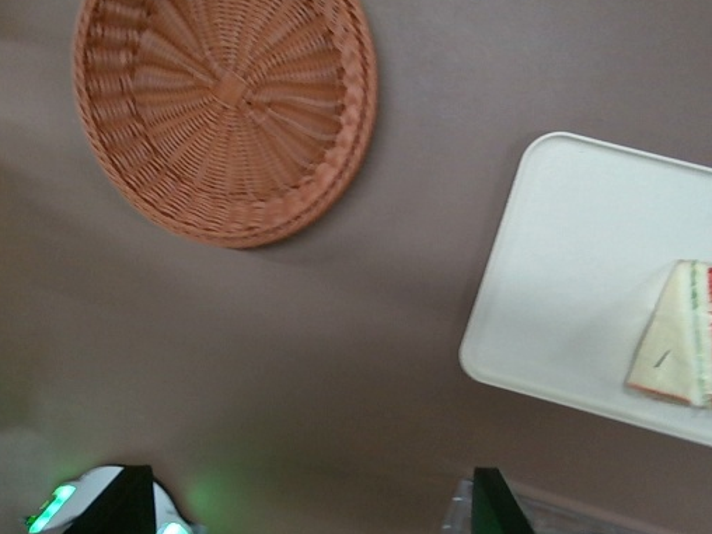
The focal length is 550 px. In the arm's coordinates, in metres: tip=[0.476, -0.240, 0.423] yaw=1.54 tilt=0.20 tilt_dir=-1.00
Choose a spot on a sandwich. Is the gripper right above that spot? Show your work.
Sandwich: at (690, 335)
Spot straight below the gripper: (411, 239)
Offset right in the picture ≈ 0.253 m
Offset up in the picture ≈ -0.070 m
Picture right, in the arm's axes = (cos(yaw), sin(yaw)) = (cos(1.54), sin(1.54)) = (0.031, 1.000)
Picture up, in the arm's axes = (-sin(yaw), cos(yaw)) = (-1.000, 0.031)
Move = offset right × picture right + offset up × picture up = 0.253 × (0.031, 1.000) + (-0.070) × (-1.000, 0.031) = (0.078, 0.251) m
New position = tip + move = (0.476, -0.240) + (0.078, 0.251) = (0.554, 0.011) m
Length of the move = √(0.078² + 0.251²) = 0.263 m
Lined up (within 0.02 m)? 0.263 ≥ 0.02, so no
